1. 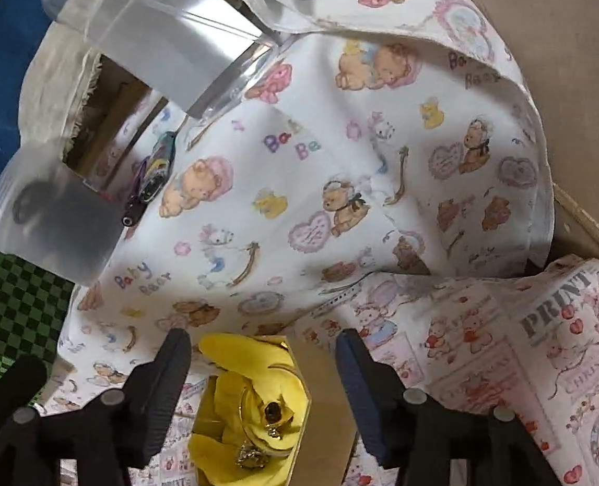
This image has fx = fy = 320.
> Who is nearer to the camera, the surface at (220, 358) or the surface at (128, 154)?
the surface at (220, 358)
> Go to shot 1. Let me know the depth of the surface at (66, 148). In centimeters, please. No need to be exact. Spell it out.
twenty centimetres
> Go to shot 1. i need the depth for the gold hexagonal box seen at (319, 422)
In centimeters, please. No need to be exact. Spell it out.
fourteen centimetres
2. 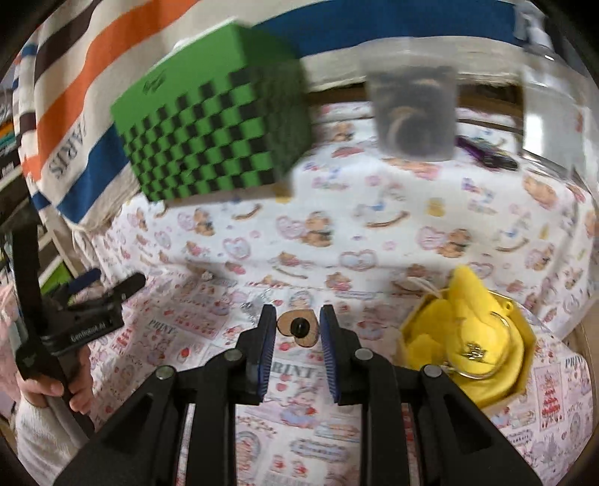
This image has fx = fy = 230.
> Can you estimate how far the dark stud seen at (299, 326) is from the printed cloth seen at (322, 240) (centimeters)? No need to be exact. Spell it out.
eleven centimetres
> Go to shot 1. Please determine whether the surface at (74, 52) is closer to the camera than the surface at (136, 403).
nope
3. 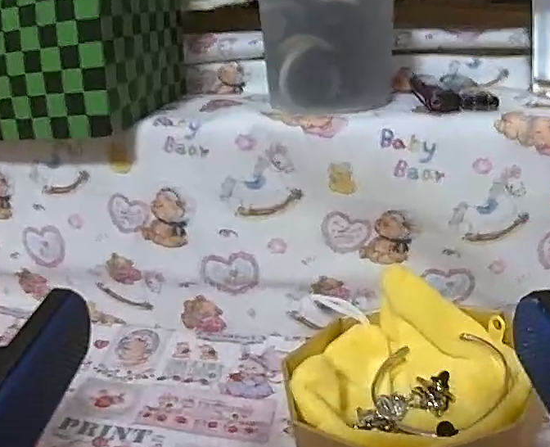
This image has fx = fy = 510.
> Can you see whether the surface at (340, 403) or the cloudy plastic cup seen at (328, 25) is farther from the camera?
the cloudy plastic cup seen at (328, 25)
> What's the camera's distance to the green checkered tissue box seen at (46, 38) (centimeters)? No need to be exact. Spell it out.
twenty-four centimetres
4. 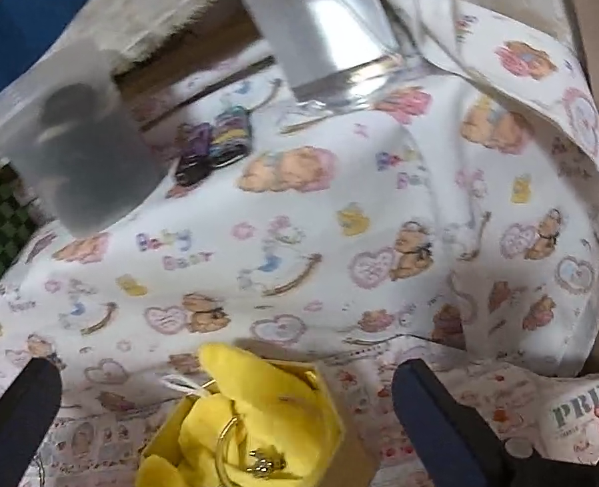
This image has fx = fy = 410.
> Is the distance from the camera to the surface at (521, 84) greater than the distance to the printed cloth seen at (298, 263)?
nope
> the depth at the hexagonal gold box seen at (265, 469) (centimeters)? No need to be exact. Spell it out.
nineteen centimetres
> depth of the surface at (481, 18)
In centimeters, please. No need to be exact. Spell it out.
twenty centimetres
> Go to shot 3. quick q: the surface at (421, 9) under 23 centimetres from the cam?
nope
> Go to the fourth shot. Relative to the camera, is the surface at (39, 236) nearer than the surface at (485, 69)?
nope
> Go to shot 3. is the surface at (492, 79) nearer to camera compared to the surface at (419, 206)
nope
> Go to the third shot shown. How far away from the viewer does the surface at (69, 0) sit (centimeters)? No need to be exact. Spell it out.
twenty-three centimetres
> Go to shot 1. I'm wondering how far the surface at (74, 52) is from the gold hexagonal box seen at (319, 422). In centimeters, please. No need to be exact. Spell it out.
twenty-seven centimetres
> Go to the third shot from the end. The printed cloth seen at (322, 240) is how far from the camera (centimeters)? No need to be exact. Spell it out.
twenty-one centimetres
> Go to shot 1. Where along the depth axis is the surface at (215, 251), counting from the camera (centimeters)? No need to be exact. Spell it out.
eighteen centimetres
